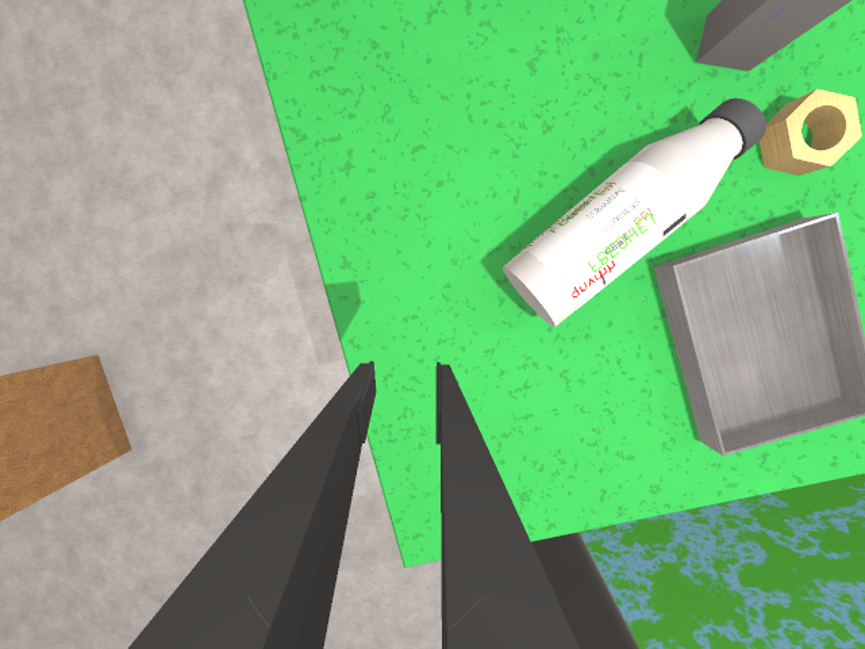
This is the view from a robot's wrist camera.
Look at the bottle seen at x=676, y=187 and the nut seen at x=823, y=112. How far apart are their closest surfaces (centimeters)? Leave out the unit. 2
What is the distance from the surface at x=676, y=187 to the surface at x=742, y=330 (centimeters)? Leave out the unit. 12
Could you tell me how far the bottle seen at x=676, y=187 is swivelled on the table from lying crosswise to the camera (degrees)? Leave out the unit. 41
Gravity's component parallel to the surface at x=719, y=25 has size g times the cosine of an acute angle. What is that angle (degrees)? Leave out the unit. 0
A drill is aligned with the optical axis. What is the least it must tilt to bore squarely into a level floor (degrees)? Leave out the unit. 7
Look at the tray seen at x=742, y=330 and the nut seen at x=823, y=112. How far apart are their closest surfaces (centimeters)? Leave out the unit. 3
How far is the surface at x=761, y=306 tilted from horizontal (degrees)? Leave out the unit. 0
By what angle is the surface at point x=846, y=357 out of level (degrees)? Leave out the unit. 90
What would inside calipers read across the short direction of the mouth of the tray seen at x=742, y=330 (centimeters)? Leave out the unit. 9
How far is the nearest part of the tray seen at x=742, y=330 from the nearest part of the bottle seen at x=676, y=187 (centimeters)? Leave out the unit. 2
